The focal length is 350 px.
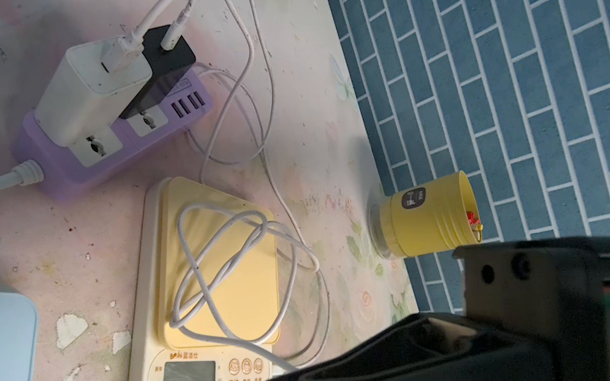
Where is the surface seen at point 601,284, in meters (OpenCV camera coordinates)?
(0.078, 0.024, 0.097)

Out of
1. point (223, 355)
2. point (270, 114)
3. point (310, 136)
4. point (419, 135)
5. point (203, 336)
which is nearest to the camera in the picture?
point (203, 336)

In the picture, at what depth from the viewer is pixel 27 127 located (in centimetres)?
19.7

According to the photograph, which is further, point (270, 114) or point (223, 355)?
point (270, 114)

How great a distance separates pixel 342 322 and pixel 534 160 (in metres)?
0.437

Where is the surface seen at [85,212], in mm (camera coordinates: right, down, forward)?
(-155, 15, 235)

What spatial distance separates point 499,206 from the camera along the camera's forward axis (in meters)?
0.673

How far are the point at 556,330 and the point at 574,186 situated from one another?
0.641 meters

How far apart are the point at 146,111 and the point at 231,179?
0.398 feet

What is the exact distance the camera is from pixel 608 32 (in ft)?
1.912

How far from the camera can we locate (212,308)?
0.830 ft

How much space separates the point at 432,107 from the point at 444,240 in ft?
0.904

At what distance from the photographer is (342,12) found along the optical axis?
2.574 ft

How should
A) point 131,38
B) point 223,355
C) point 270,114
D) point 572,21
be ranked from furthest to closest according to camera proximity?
point 572,21
point 270,114
point 223,355
point 131,38

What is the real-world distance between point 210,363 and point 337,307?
24.7 cm

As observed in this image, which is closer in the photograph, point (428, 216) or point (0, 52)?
point (0, 52)

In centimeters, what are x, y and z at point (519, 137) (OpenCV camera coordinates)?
(36.9, -8.1, 65.0)

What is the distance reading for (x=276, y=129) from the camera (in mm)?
462

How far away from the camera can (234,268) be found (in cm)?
28.6

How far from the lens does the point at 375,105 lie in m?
0.771

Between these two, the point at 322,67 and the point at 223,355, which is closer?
the point at 223,355

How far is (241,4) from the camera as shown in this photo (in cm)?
47.0

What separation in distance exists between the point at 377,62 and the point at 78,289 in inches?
27.01
